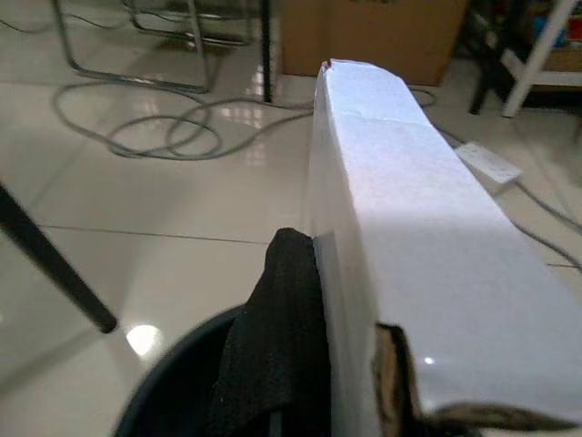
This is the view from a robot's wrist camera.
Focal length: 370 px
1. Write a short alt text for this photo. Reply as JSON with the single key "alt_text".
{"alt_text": "A long white box and a dark cloth-like item close to the camera, above a shiny tiled floor with a loosely coiled grey cable."}
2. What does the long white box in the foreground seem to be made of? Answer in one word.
Cardboard
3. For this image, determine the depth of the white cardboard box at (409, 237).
Maybe 2.3 inches.
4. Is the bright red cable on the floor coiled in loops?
The cable on the floor is looped, but it is grey rather than bright red.
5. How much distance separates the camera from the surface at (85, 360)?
About 20.8 inches.
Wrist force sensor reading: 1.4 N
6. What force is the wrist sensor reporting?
1.4 N
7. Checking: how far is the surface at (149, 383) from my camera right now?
Maybe 10.4 inches.
